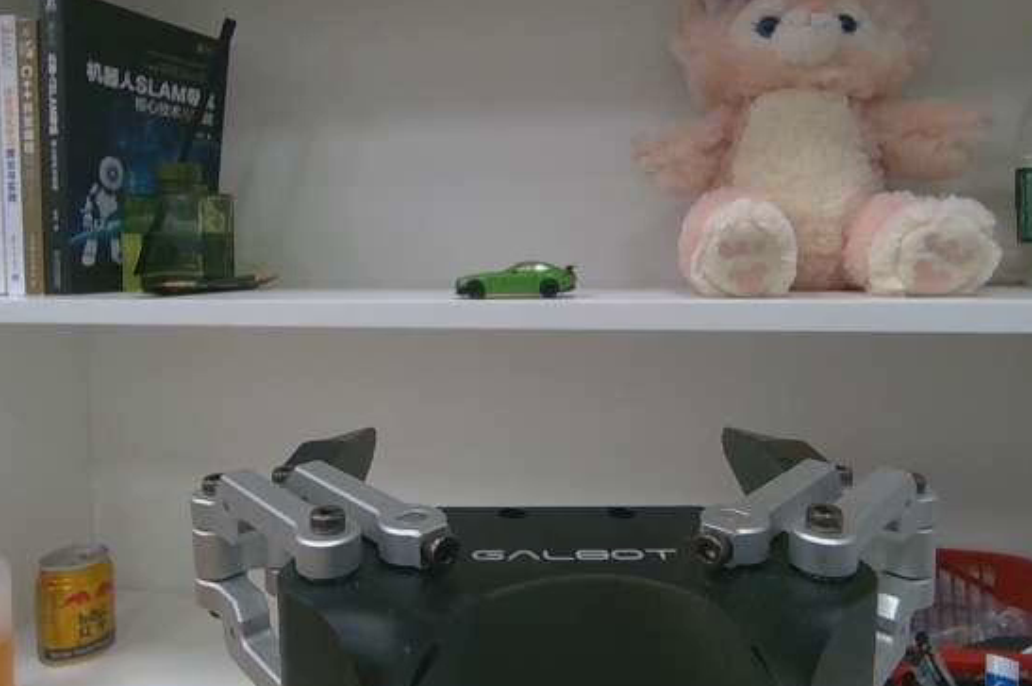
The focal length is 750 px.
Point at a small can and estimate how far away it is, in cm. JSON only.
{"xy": [76, 587], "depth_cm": 68.3}
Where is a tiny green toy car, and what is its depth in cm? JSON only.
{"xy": [529, 279], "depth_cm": 49.4}
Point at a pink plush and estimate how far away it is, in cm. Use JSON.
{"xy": [800, 55], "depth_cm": 53.5}
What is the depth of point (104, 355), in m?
0.833
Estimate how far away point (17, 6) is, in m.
0.750
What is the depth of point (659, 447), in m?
0.694
